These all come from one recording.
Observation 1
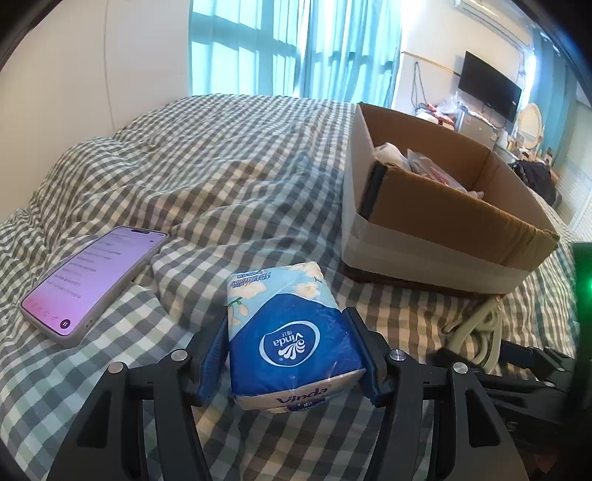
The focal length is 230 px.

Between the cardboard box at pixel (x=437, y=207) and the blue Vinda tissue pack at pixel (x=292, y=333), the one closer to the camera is the blue Vinda tissue pack.
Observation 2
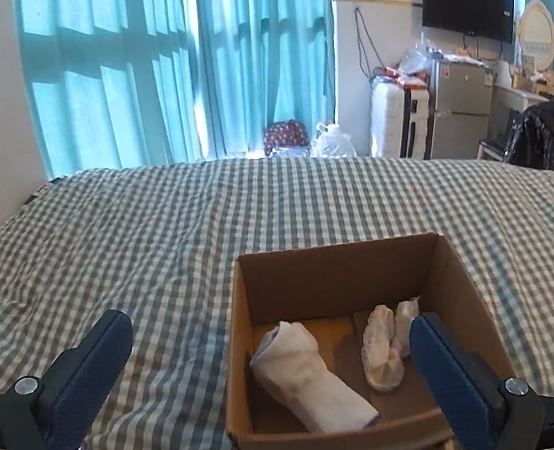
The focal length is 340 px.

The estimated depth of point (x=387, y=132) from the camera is 1.851 meters.
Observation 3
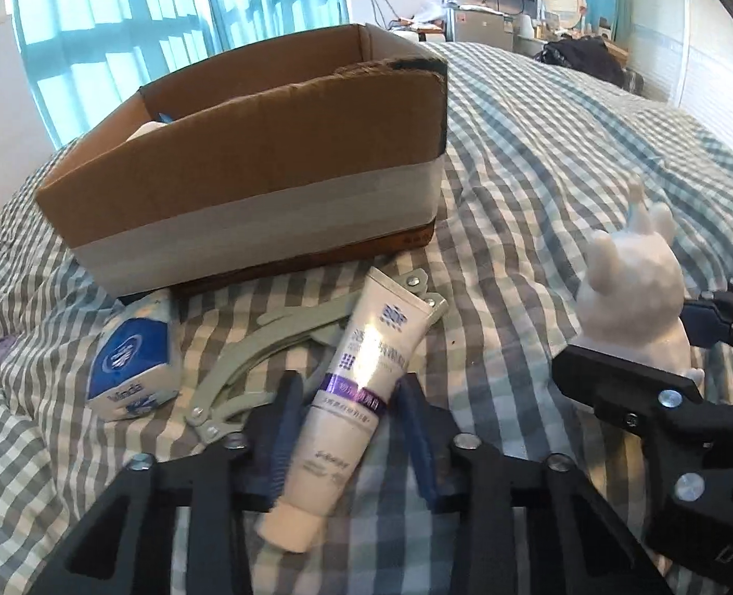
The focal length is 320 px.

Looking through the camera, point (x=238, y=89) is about 0.230 meters away.
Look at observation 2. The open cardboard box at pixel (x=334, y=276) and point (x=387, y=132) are 1.705 meters apart.
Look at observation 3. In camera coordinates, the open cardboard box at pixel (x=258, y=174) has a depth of 0.124 meters.
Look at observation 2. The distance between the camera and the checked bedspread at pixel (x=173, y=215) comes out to 0.581 meters.
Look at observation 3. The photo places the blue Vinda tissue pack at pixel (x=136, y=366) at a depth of 0.115 meters.
